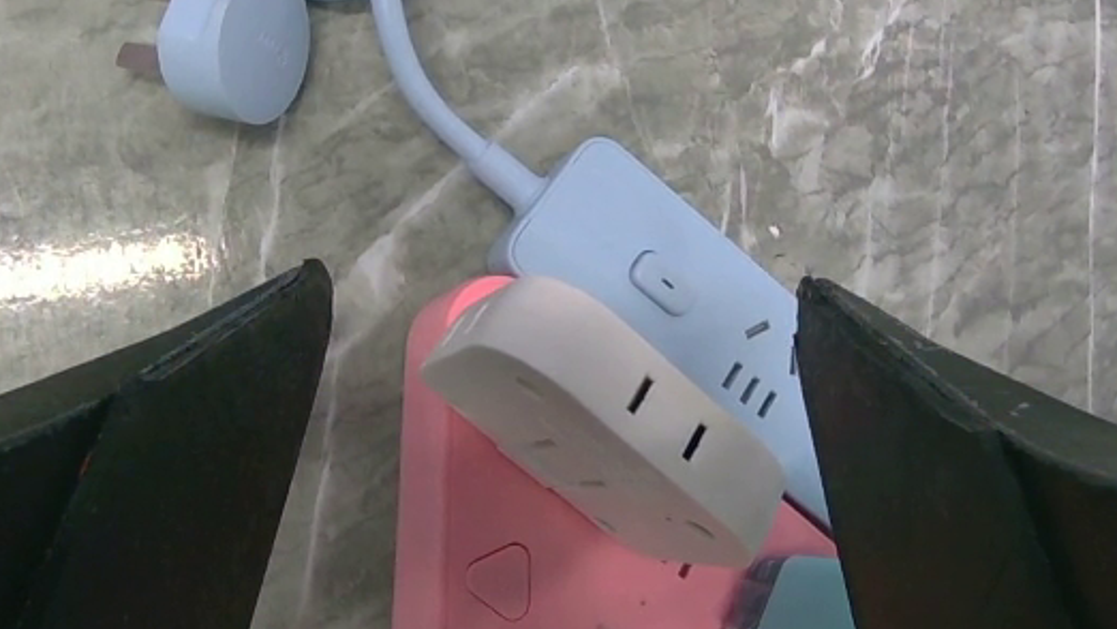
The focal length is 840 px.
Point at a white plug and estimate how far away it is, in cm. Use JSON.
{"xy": [551, 377], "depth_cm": 13.3}
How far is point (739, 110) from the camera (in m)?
0.264
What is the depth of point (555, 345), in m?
0.136
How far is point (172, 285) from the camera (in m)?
0.195
